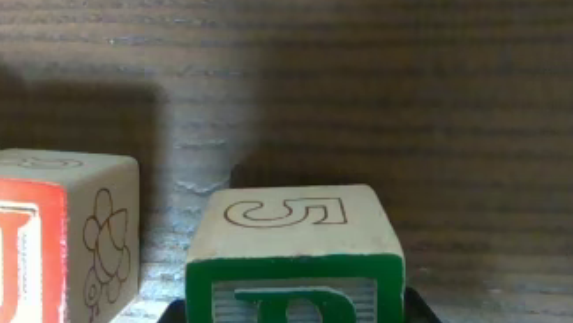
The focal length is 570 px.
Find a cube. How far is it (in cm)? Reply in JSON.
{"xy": [295, 255], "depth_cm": 7.8}
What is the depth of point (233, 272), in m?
0.08
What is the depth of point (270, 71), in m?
0.11
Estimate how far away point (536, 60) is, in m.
0.10
